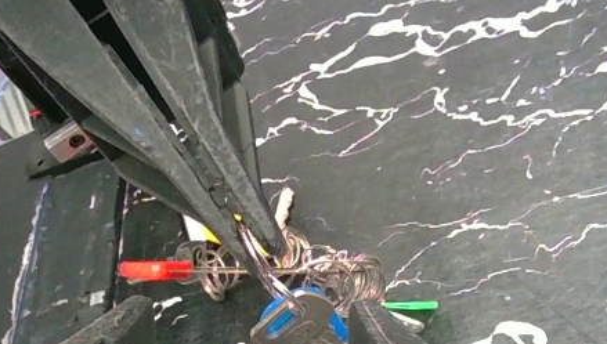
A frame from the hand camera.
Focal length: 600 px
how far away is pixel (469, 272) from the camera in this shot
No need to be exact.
around 27 centimeters
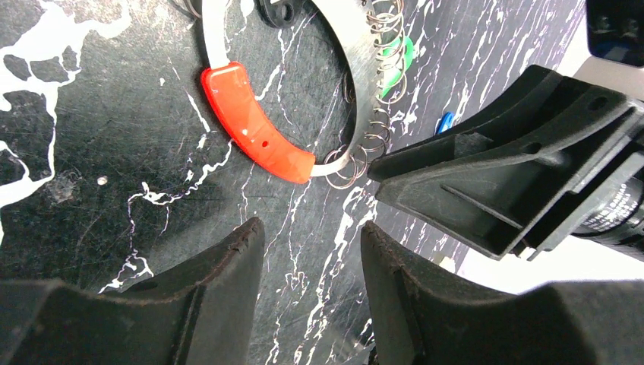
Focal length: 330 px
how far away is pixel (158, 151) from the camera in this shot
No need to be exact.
around 12 centimeters
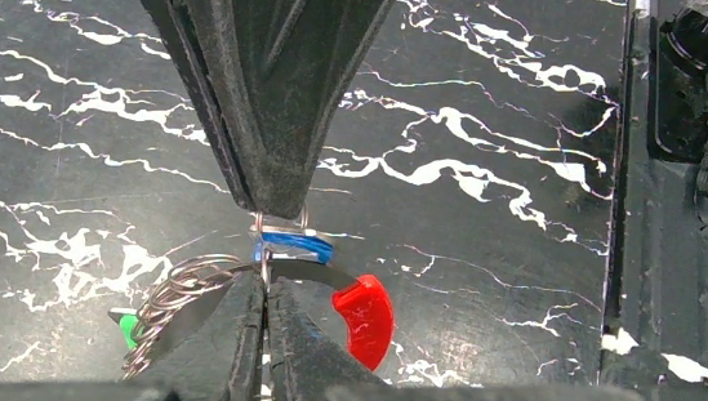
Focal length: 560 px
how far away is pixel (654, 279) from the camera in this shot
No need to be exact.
around 33 centimeters
